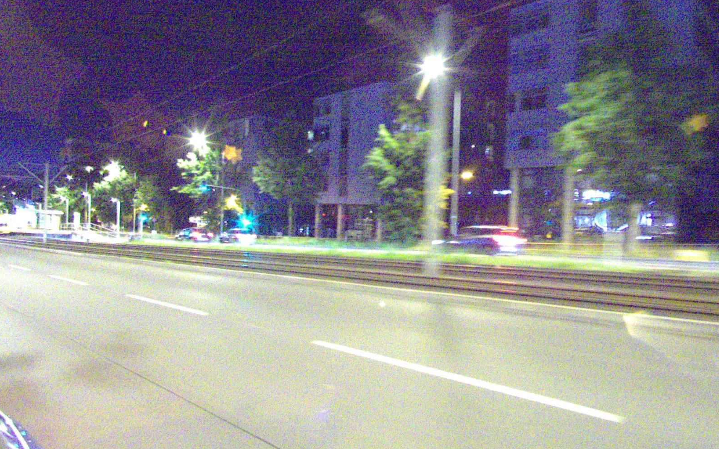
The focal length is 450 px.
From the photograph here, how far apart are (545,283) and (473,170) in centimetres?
6013

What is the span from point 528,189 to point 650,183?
18.2 metres

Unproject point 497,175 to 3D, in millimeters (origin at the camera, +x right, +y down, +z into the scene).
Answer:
(21651, -7458, 69736)

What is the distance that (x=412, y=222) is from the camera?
32926mm

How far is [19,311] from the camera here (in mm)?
8050

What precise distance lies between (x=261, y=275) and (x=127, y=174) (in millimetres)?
75341

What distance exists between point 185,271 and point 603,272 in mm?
12001

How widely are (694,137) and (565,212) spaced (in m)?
16.8

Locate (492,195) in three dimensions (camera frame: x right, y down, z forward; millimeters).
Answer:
(17822, -3734, 59324)

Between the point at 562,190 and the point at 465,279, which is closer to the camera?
the point at 465,279

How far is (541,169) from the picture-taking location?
3858cm

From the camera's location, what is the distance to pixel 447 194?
31.3m

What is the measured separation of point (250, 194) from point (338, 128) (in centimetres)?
2409

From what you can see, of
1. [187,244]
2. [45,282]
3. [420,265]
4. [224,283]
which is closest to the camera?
[224,283]

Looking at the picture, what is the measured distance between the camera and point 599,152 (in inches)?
863

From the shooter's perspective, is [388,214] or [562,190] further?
[562,190]

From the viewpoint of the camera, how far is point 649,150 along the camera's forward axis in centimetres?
2087

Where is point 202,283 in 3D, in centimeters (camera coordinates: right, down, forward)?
(-378, 138, 1113)

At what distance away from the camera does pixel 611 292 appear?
325 inches

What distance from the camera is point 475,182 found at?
199 feet

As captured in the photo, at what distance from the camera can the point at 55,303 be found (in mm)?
8810

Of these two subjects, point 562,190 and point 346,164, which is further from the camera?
point 346,164

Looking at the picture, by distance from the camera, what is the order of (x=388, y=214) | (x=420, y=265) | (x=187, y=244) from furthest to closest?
(x=388, y=214) > (x=187, y=244) > (x=420, y=265)
